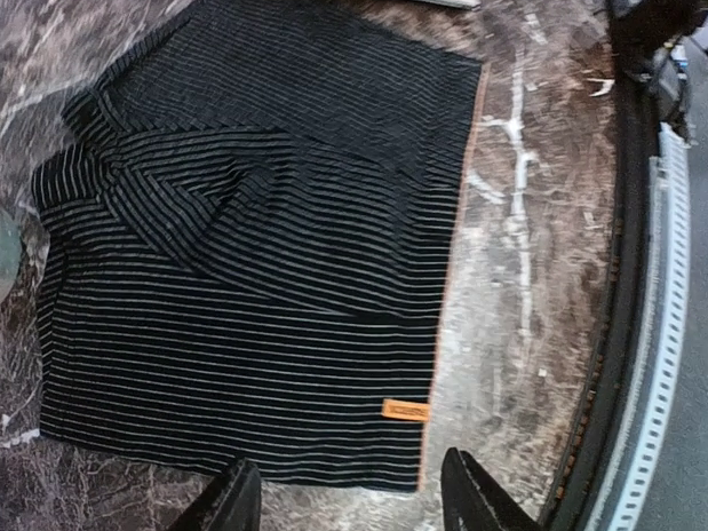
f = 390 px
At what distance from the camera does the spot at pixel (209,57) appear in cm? Roughly 23.8 cm.
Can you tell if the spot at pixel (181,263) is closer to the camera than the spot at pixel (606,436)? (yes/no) Yes.
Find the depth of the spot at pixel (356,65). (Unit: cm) Roughly 25.7 cm.
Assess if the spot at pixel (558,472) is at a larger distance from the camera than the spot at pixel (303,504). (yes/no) Yes.
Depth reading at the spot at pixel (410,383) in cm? Roughly 21.5 cm.
